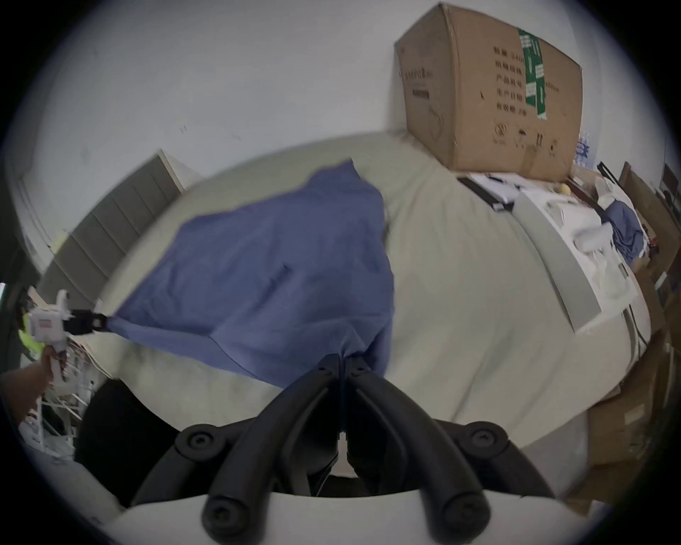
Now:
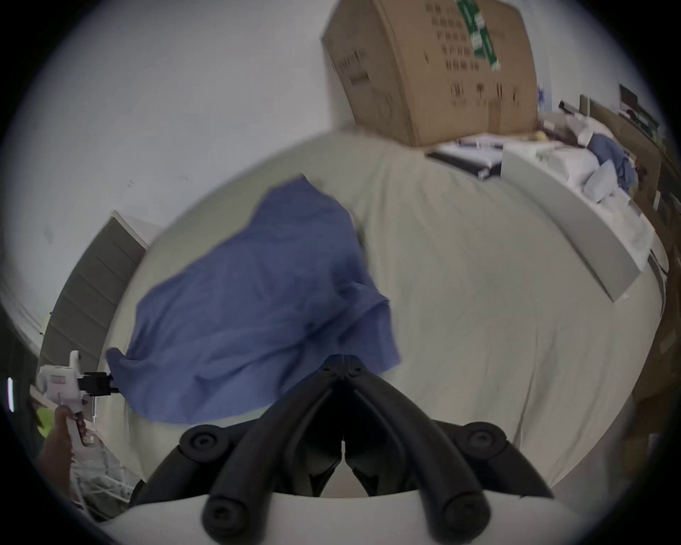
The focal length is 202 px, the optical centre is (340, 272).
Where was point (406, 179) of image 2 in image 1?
[435, 194]
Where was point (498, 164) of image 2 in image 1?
[512, 201]
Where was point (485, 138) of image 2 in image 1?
[512, 177]
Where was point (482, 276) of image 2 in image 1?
[469, 275]
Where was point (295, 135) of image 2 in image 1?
[349, 126]
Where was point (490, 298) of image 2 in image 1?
[470, 291]
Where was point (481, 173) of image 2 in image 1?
[496, 205]
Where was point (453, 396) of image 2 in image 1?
[428, 344]
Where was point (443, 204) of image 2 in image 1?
[457, 220]
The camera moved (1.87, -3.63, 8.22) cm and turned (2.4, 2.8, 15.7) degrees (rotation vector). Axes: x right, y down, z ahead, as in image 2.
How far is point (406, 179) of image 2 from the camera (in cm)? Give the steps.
In image 1: (435, 194)
Lens distortion: too large to triangulate
Estimated depth ~ 31.8 cm
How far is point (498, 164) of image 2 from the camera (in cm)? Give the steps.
In image 1: (512, 201)
Lens distortion: too large to triangulate
Estimated depth ~ 25.0 cm
